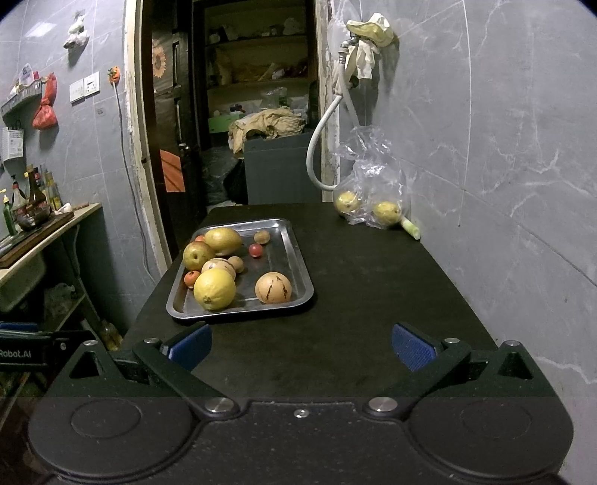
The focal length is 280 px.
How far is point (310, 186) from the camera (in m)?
1.366
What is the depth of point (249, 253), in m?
0.504
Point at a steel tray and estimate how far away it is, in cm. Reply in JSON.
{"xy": [291, 257], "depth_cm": 47.4}
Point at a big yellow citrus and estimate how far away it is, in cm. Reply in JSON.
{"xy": [214, 289], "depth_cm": 33.2}
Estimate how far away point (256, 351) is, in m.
0.300
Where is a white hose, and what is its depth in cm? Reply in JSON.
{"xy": [310, 158], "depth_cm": 80.4}
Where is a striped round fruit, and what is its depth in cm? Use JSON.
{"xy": [273, 287], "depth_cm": 35.1}
